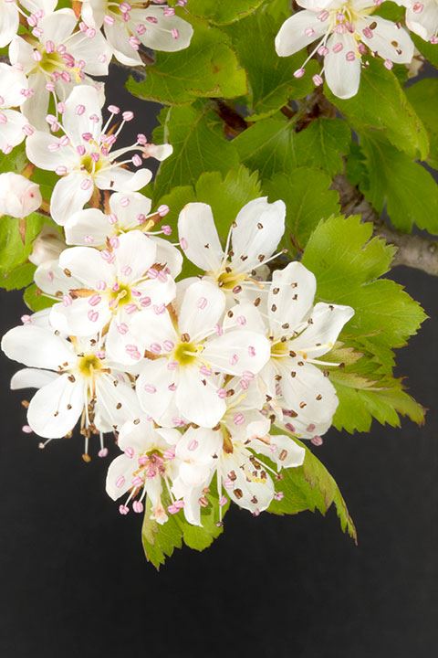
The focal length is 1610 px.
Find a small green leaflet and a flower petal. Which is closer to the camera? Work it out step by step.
Small green leaflet: pixel (311, 492), depth: about 19.4 cm
Flower petal: pixel (200, 237), depth: about 17.1 cm
Compare the depths: 17.1 < 19.4
Answer: flower petal
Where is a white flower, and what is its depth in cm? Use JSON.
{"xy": [297, 348], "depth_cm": 17.4}
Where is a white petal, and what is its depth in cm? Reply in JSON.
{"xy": [290, 297], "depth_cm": 17.3}
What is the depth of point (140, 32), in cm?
17.3
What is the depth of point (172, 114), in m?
0.20
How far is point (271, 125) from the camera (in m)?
0.20
